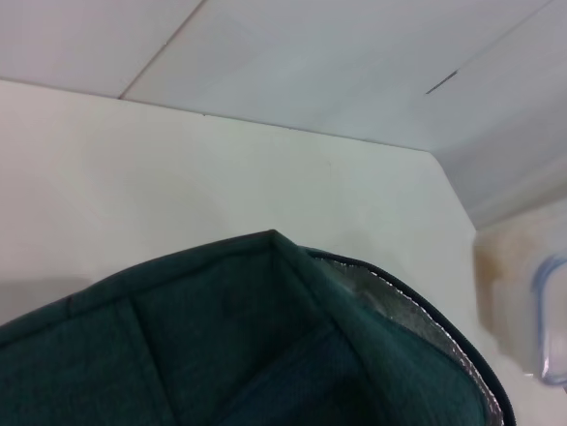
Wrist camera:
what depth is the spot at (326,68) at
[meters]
About 0.575 m.
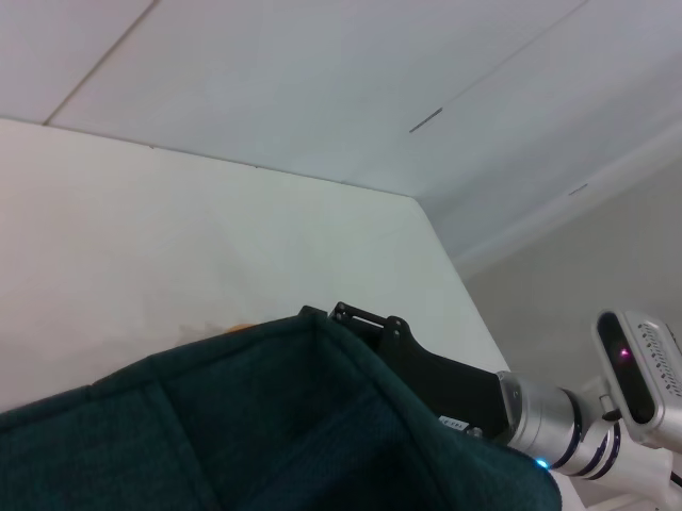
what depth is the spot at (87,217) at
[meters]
About 0.438 m.
